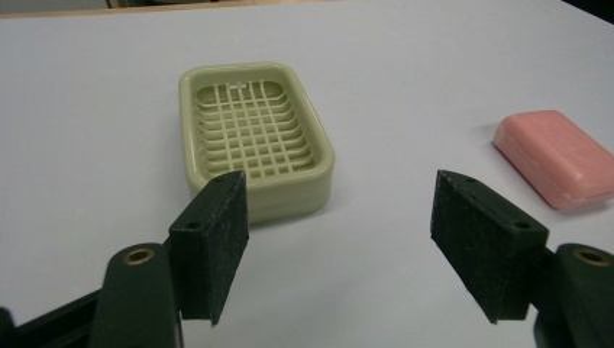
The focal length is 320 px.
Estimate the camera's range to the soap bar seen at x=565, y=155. 210 mm
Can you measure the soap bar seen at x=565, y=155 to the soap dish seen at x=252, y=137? 210 mm
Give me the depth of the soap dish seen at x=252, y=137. 207 mm
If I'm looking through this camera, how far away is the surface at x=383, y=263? 177 mm
